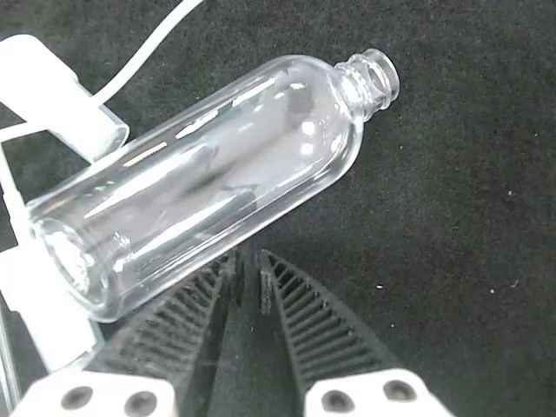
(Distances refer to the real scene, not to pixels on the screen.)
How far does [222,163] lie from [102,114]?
0.044m

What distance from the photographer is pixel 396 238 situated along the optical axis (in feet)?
0.502

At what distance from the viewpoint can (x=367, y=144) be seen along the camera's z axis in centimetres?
15.3

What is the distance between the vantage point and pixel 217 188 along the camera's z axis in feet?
0.436

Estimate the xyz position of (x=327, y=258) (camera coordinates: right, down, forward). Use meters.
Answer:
(0.021, 0.021, 0.152)

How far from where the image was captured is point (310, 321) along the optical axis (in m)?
0.111

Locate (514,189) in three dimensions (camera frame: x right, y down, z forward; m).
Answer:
(0.094, -0.005, 0.154)

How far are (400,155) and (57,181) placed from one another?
12.7 centimetres

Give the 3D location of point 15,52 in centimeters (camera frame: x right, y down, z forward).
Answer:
(-8.4, -4.9, 12.8)

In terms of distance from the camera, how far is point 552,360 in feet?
0.504

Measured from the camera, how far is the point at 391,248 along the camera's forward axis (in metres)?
0.153

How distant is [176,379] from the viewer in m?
0.090

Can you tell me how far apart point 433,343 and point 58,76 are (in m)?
0.166

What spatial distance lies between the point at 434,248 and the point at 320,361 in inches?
3.11

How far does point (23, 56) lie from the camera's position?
12.9cm

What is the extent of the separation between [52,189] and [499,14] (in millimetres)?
182

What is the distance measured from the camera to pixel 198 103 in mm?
145

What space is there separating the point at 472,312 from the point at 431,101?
84 mm
